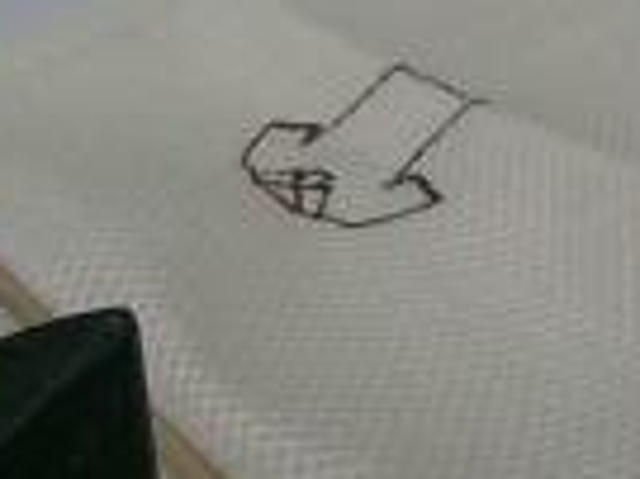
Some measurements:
Estimate the distance from the camera to pixel (168, 92).
a) 314 millimetres b) 570 millimetres c) 173 millimetres
a) 314 millimetres
Estimate the distance from the camera to pixel (158, 2).
a) 182 millimetres b) 48 millimetres c) 93 millimetres d) 354 millimetres
d) 354 millimetres
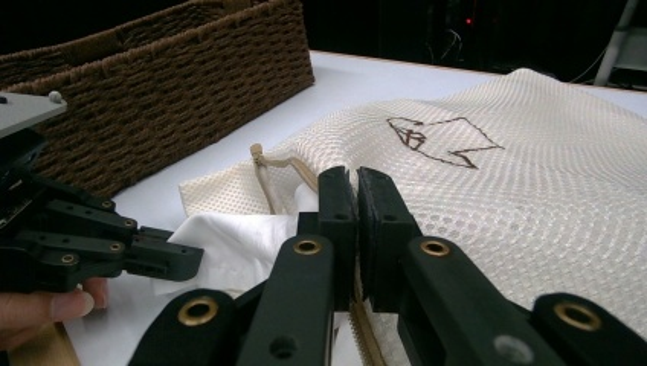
Estimate the distance from the camera to pixel (353, 238).
a) 83 millimetres b) 127 millimetres c) 196 millimetres
a) 83 millimetres
Estimate the distance from the camera to pixel (363, 41).
a) 396 millimetres b) 1680 millimetres c) 1037 millimetres d) 641 millimetres
b) 1680 millimetres
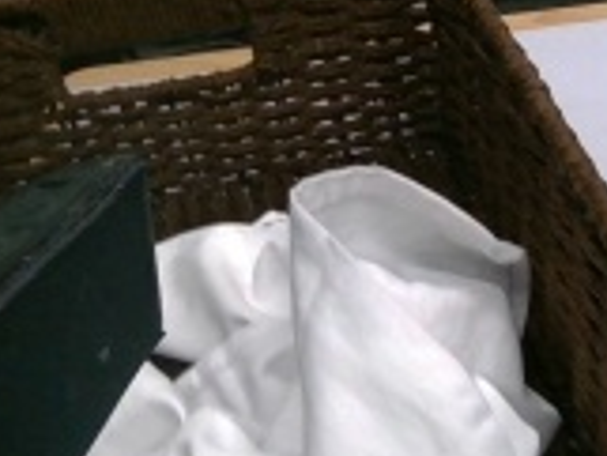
Estimate the distance from the camera to the brown wicker basket seen at (360, 58).
a) 207 millimetres b) 114 millimetres c) 375 millimetres
c) 375 millimetres
Estimate the distance from the camera to pixel (307, 212).
a) 72 millimetres b) 244 millimetres c) 133 millimetres d) 449 millimetres
b) 244 millimetres
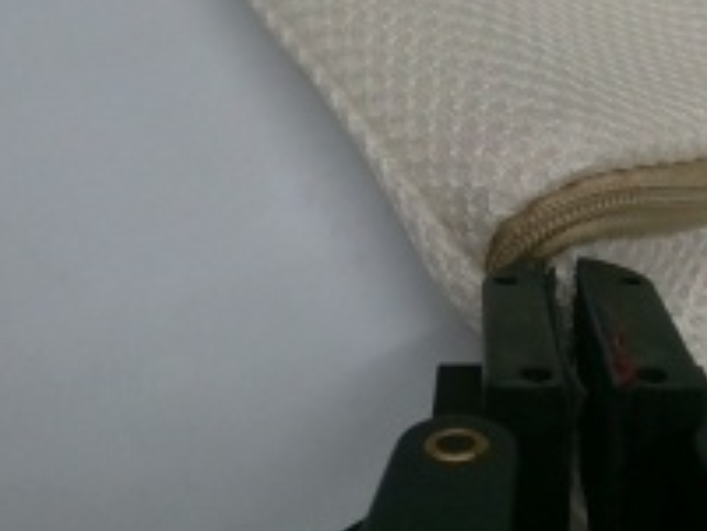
Estimate the distance from the camera to pixel (511, 480).
a) 64 millimetres b) 95 millimetres
a) 64 millimetres
Estimate the distance from the camera to pixel (550, 167).
a) 111 millimetres b) 32 millimetres c) 60 millimetres d) 208 millimetres
a) 111 millimetres
